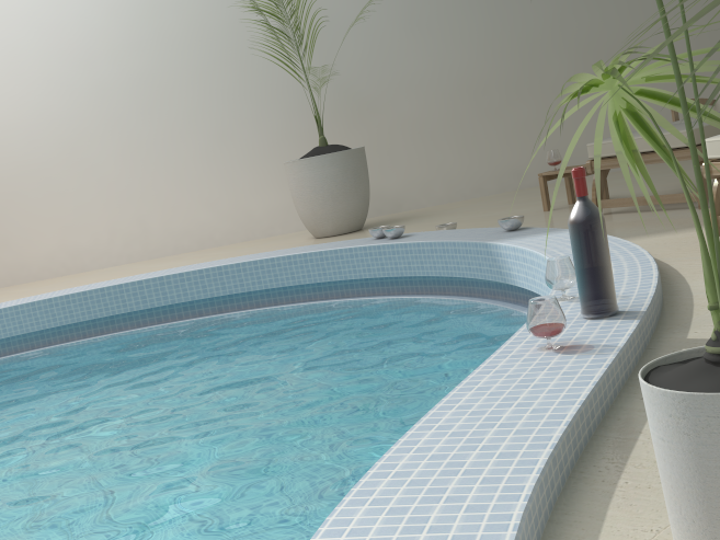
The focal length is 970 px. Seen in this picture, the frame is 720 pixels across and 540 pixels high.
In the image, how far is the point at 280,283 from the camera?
628 centimetres

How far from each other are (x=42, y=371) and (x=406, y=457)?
13.5 feet

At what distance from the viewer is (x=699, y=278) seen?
356 cm

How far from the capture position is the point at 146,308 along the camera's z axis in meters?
6.45

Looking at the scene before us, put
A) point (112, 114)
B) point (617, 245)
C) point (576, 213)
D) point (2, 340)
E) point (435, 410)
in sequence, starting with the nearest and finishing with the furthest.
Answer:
point (435, 410) < point (576, 213) < point (617, 245) < point (2, 340) < point (112, 114)

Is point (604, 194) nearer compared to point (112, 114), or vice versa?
point (604, 194)

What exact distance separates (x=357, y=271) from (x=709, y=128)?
2.11m

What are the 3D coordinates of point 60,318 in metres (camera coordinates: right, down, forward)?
(-2.01, 0.32, 6.39)

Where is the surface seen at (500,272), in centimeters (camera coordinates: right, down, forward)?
(70, 1, 494)

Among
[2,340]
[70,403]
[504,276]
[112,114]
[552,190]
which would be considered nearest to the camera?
[70,403]

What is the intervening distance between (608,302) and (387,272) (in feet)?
10.0

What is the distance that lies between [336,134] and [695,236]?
4.63 metres

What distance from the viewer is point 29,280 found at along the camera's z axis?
29.0 feet

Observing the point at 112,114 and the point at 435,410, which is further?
the point at 112,114

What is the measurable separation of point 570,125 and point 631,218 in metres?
3.35

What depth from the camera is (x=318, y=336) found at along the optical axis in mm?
5108

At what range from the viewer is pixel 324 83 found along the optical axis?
339 inches

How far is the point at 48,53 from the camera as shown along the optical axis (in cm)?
856

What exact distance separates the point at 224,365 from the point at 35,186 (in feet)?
15.4

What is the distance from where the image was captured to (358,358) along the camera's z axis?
4.43 m

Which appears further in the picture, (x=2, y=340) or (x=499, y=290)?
(x=2, y=340)

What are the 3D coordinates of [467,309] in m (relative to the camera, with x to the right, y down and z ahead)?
(0.56, 0.21, 5.11)

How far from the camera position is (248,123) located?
865 cm
